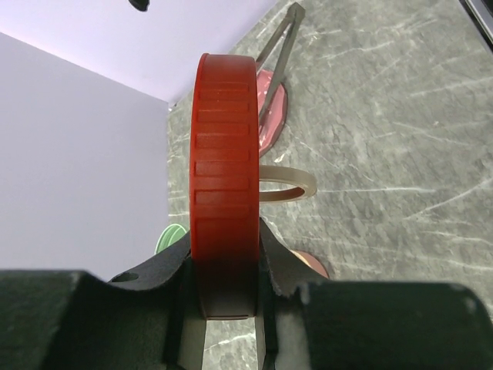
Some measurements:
Operator: What is the maximum extent of the red round lid? Answer in cm. Return JSON.
Robot: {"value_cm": 9.5}
Operator: Estimate the red round lid's real width, not how big it looks in the image. Answer in cm. Return JSON.
Robot: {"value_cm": 2.0}
Operator: What's the camera's distance to the pink plate? Answer in cm. Return JSON.
Robot: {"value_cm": 57.0}
Operator: What depth does the camera see the red round lid at? Answer in cm. Return JSON.
Robot: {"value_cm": 9.0}
